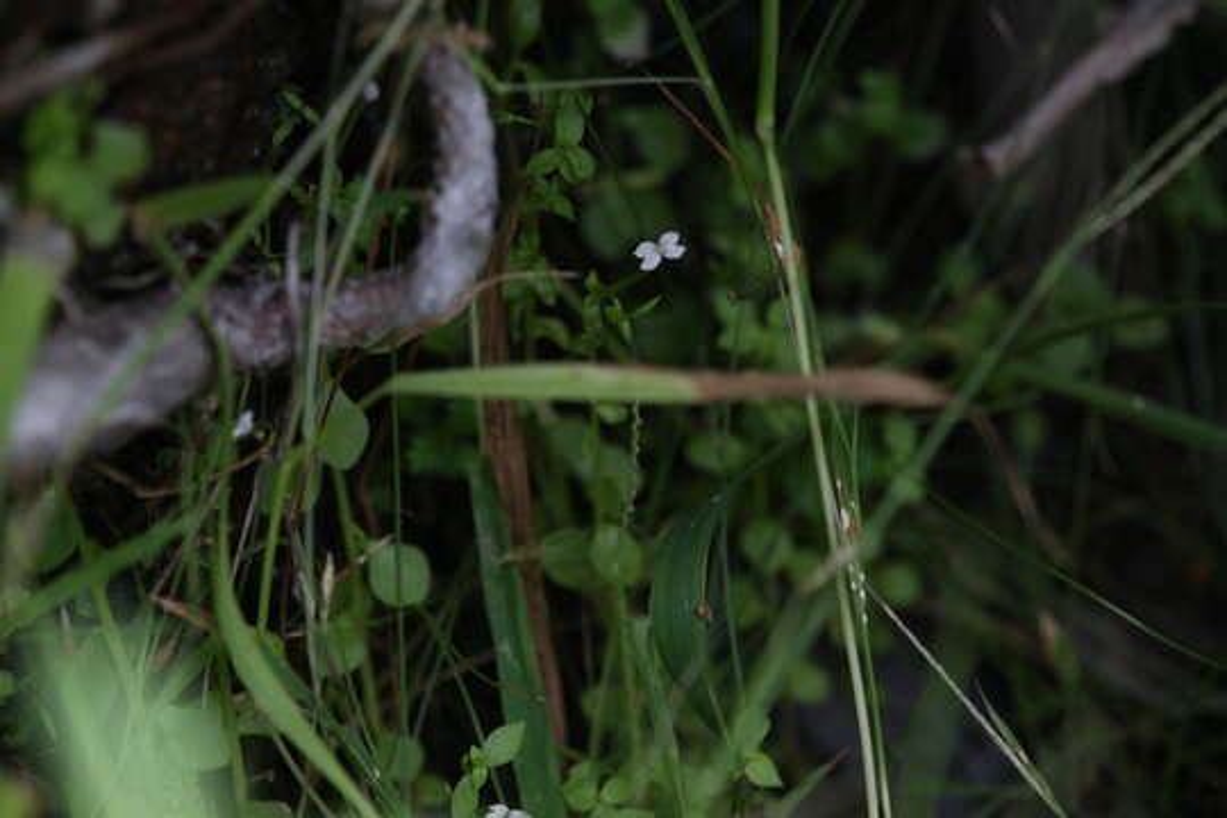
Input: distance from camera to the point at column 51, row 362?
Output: I'd say 311 millimetres.
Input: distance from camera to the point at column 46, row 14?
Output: I'd say 295 millimetres.
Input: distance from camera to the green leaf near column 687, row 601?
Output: I'd say 383 millimetres.
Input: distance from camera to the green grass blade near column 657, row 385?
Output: I'd say 317 millimetres.
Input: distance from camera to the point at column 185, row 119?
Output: I'd say 329 millimetres.
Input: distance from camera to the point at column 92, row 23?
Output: I'd say 301 millimetres.
